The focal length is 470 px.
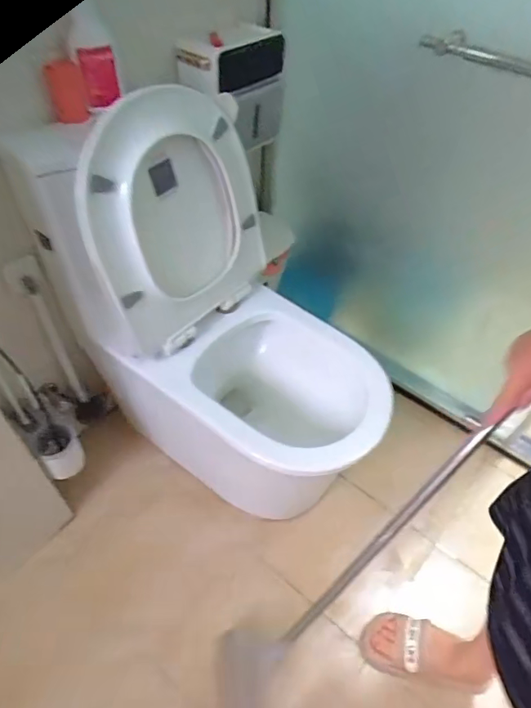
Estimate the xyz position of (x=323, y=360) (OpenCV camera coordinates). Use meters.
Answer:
(0.147, 0.016, 1.187)

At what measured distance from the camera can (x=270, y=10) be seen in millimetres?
848

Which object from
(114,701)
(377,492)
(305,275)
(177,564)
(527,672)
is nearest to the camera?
(527,672)

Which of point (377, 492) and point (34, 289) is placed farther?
point (377, 492)

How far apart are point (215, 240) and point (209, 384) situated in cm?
35.7

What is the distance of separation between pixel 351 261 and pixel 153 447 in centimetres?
81.3

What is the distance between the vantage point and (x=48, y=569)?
1015 millimetres

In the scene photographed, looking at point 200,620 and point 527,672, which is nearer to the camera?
point 527,672

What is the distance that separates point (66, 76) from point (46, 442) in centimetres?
70.4

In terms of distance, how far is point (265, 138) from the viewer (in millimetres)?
1057

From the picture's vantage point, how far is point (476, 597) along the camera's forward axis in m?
1.101

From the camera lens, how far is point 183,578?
105.5 centimetres

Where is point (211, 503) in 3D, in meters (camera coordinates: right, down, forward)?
(-0.135, 0.377, 1.176)

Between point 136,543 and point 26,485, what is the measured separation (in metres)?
0.288

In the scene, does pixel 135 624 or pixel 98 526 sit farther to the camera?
pixel 98 526

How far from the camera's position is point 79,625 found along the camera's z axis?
3.117 ft

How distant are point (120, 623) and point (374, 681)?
1.767 ft

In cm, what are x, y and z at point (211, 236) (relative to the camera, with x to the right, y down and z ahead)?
(-10.7, -23.1, 91.6)

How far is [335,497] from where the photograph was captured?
1193 mm

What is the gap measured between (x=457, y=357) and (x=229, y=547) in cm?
86.3

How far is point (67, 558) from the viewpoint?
1.039 metres

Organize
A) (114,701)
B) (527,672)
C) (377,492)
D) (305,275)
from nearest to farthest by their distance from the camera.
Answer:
(527,672), (114,701), (377,492), (305,275)

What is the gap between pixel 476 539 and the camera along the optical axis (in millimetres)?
1161
